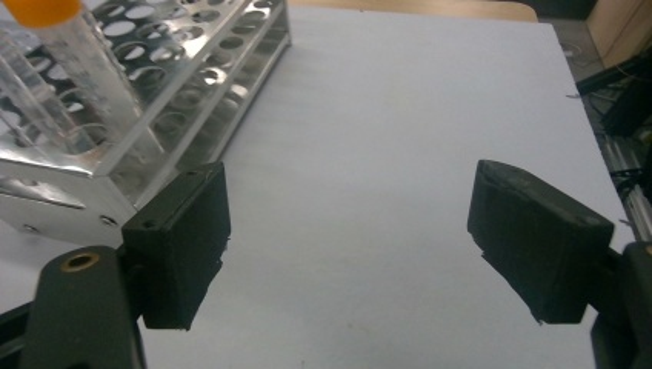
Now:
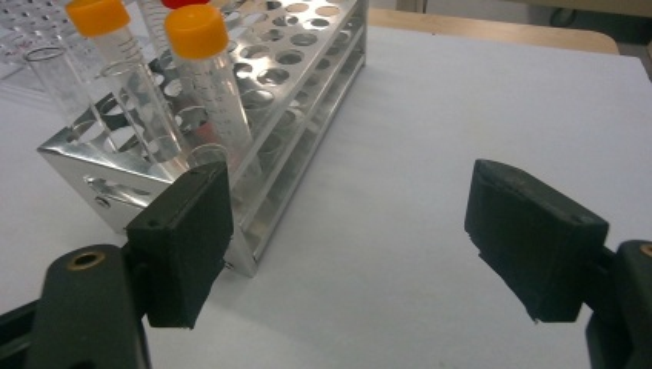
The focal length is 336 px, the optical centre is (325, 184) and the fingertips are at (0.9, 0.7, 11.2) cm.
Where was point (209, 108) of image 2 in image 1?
[81, 85]
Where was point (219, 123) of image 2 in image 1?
[94, 101]
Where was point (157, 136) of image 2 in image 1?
[32, 119]
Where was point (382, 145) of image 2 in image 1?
[303, 121]
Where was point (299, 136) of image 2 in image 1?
[206, 115]
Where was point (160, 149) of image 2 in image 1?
[36, 132]
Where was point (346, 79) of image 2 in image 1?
[268, 58]
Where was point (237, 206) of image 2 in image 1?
[135, 188]
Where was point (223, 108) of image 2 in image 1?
[94, 83]
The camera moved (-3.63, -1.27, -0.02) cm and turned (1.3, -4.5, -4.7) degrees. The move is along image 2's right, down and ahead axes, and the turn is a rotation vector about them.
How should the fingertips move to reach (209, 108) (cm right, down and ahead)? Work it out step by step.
Match in image 1: (81, 85)
Lens distortion: small
Corrected for the turn = (81, 85) rotated by (-1.3, 4.5, 4.7) degrees = (129, 80)
Shift in x = 129 - 209 = -80 px
Pixels from centre = 129 - 325 = -196 px
Depth = (focal length * move right - pixels from centre * move ahead) / shift = (336 * (-3.63) - (-196) * (-0.02)) / (-80) = (-1219.68 - 3.92) / (-80) = -1223.6 / (-80) = 15.3 cm
Right of the camera = (x - centre x) * depth / focal length = (209 - 325) * 15.3 / 336 = -5.3 cm
Down from the camera = (y - centre y) * depth / focal length = (108 - 184) * 15.3 / 336 = -3.5 cm
Offset = (right, down, depth) - fingertips = (-5.3, -3.5, 15.3) - (0.9, 0.7, 11.2) = (-6.2, -4.2, 4.1) cm
Between the fingers? no
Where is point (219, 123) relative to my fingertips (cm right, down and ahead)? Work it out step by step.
Match in image 1: (94, 101)
Lens distortion: small
Corrected for the turn = (94, 101) rotated by (-1.3, 4.5, 4.7) degrees = (139, 96)
Shift in x = 139 - 219 = -80 px
Pixels from centre = 139 - 325 = -186 px
Depth = (focal length * move right - pixels from centre * move ahead) / shift = (336 * (-3.63) - (-186) * (-0.02)) / (-80) = (-1219.68 - 3.72) / (-80) = -1223.4 / (-80) = 15.3 cm
Right of the camera = (x - centre x) * depth / focal length = (219 - 325) * 15.3 / 336 = -4.8 cm
Down from the camera = (y - centre y) * depth / focal length = (123 - 184) * 15.3 / 336 = -2.8 cm
Offset = (right, down, depth) - fingertips = (-4.8, -2.8, 15.3) - (0.9, 0.7, 11.2) = (-5.7, -3.5, 4.1) cm
Between the fingers? no
